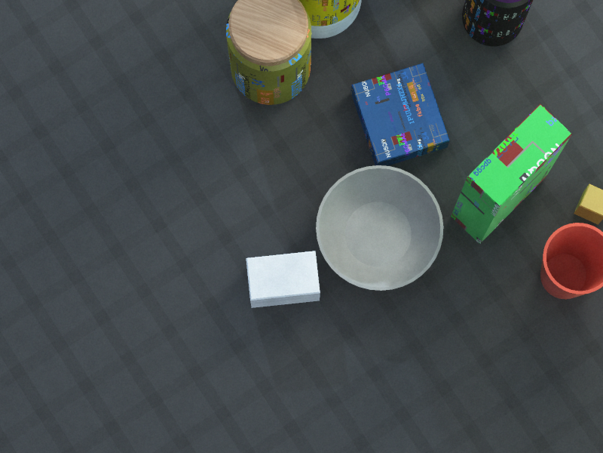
the spot at pixel (347, 49) depth from viewpoint = 1.74 metres
the spot at pixel (584, 303) depth from viewpoint = 1.69 metres
the cup seen at (573, 261) depth from viewpoint = 1.69 metres
the box seen at (399, 115) depth from viewpoint = 1.70 metres
the jar seen at (269, 49) depth from viewpoint = 1.59 metres
the bowl seen at (379, 227) depth from viewpoint = 1.70 metres
the bowl seen at (379, 227) distance from the spot at pixel (466, 349) = 0.15 metres
